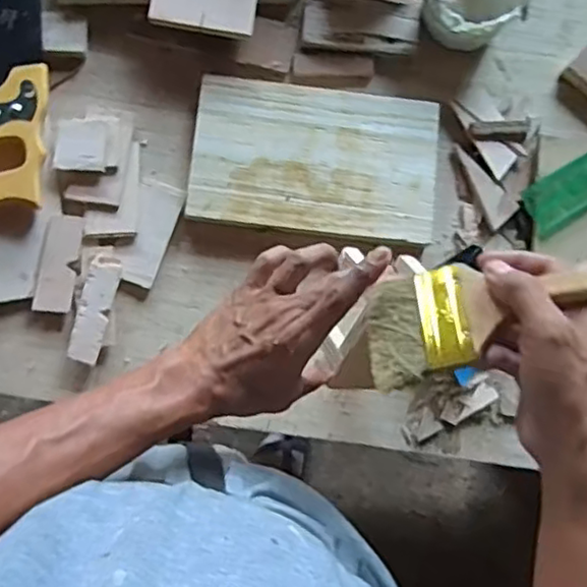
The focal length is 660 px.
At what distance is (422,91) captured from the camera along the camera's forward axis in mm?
688

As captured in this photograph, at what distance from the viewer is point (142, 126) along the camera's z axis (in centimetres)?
62.9

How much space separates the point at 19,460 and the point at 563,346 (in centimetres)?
31.2

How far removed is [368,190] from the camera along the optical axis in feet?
2.087

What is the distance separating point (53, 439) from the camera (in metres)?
0.392

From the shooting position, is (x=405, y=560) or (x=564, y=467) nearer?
(x=564, y=467)

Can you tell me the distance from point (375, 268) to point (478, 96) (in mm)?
329

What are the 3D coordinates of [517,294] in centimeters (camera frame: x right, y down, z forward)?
(13.0, 0.0, 40.0)

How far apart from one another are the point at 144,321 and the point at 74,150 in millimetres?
176

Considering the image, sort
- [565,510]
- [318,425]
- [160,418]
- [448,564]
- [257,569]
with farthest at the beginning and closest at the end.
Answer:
[448,564]
[318,425]
[160,418]
[565,510]
[257,569]

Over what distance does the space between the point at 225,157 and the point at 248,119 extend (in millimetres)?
44

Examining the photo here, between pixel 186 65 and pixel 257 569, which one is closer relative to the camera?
pixel 257 569

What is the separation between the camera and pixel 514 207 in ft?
2.158

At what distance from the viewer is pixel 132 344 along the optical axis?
60.6 centimetres

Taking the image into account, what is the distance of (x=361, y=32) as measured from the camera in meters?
0.673

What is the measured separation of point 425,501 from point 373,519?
0.114 meters

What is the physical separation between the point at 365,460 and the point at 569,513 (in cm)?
109.1

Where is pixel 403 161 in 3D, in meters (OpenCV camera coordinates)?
(0.105, -0.128, 0.644)

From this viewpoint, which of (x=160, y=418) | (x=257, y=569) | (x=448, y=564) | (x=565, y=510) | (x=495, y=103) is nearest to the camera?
(x=257, y=569)

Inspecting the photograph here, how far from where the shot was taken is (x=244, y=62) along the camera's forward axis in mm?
655

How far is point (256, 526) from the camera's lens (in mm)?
384

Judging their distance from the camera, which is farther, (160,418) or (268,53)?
(268,53)

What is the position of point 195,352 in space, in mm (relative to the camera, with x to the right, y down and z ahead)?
(-69, 41, 467)
